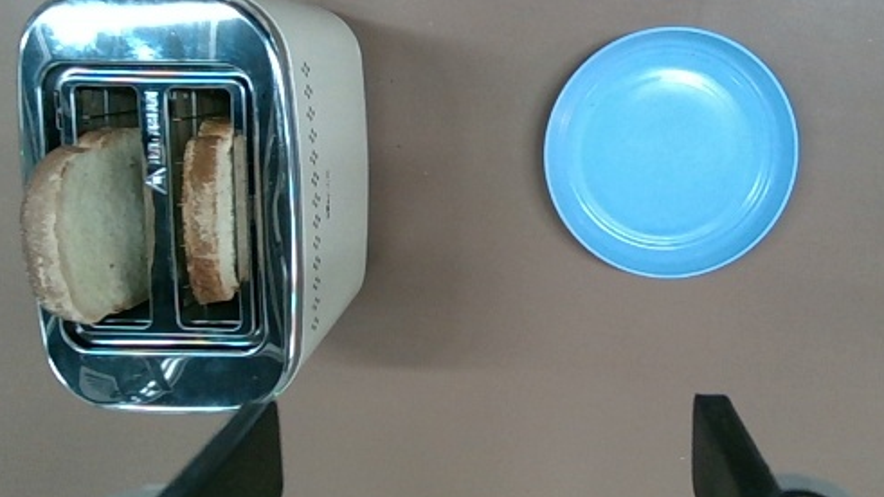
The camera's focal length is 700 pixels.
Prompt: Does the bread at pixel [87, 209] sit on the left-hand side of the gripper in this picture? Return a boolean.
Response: True

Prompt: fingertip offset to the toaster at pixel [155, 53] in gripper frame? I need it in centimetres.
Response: 19.6 centimeters to the left; 9.6 centimeters up; 22.1 centimeters forward

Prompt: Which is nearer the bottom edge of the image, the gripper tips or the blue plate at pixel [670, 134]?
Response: The gripper tips

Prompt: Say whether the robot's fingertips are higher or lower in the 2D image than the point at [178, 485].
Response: Higher

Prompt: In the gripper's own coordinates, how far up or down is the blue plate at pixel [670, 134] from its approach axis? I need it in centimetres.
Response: 4.0 centimeters up

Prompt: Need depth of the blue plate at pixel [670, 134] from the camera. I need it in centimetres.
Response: Approx. 55.7 centimeters

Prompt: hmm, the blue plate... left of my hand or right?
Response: Right

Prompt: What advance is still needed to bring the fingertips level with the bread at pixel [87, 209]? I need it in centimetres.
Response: Approx. 20.8 centimeters

